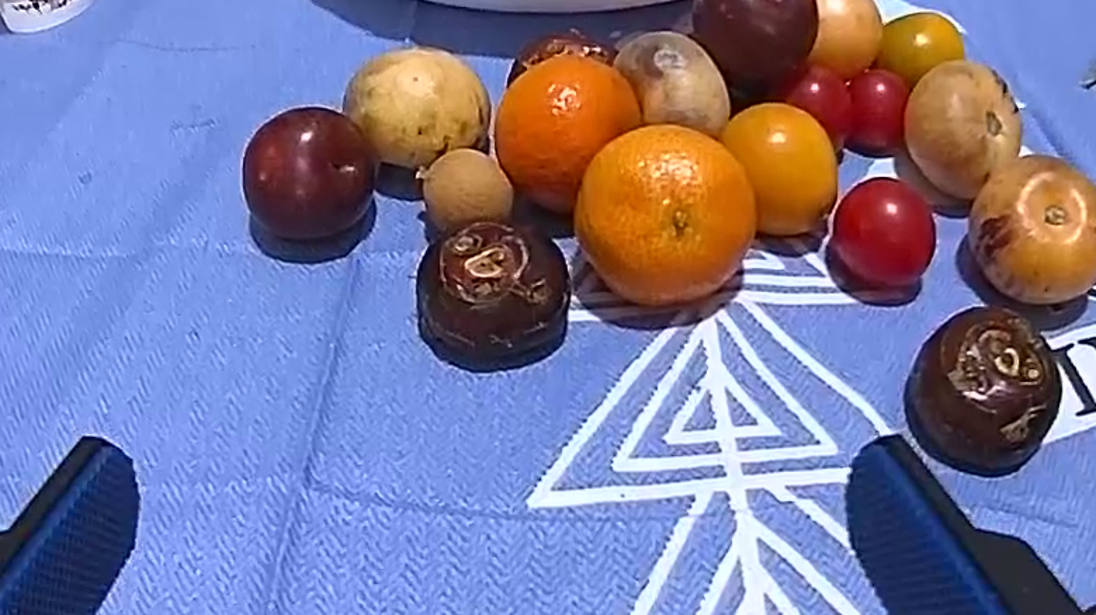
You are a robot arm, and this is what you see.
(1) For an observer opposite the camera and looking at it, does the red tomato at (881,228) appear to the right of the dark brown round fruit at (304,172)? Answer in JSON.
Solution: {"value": "no"}
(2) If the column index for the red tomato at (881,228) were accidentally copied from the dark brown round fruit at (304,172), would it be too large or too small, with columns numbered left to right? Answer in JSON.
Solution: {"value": "too small"}
